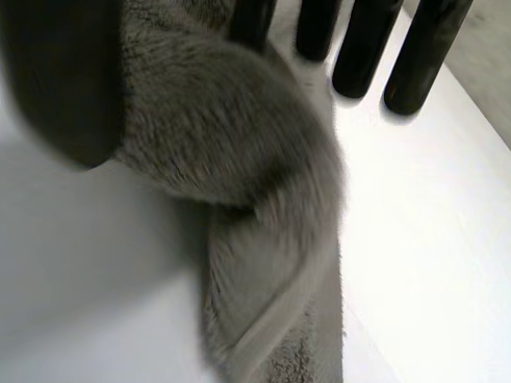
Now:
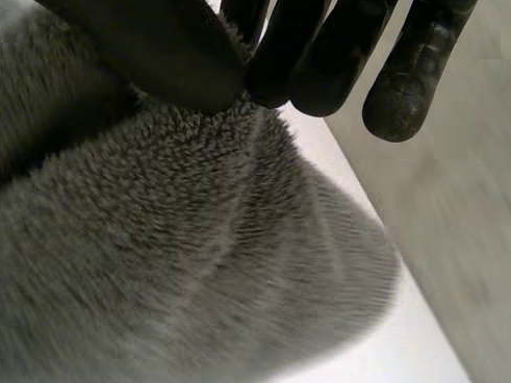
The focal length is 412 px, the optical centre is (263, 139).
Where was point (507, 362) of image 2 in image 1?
[499, 71]
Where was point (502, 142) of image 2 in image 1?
out of view
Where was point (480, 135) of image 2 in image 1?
out of view
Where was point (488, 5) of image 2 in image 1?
out of view
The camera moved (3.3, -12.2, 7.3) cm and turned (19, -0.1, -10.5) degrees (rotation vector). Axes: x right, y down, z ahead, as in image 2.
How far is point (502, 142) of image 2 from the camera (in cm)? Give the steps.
Same point in image 1: out of view, so can't triangulate
Depth ≈ 56.5 cm
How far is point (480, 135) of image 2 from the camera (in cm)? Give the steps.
Same point in image 1: out of view, so can't triangulate
Depth ≈ 58.1 cm
